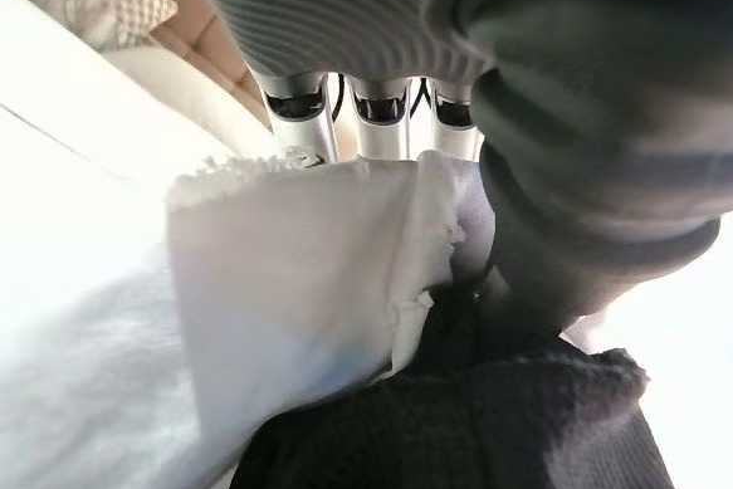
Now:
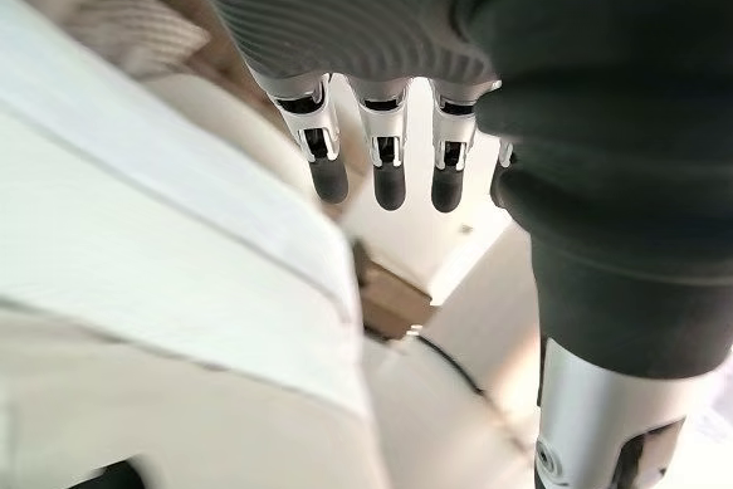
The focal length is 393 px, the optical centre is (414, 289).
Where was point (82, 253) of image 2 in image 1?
[30, 238]
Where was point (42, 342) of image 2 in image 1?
out of view
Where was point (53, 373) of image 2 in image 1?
out of view
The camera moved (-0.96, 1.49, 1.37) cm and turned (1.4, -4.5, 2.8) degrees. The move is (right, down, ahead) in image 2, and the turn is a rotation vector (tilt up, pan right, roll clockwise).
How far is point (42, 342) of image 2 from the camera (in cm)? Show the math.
Match in image 1: out of view, so can't triangulate
Estimated depth ~ 31.6 cm
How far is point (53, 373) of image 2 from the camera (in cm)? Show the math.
Match in image 1: out of view, so can't triangulate
Estimated depth ~ 30.1 cm
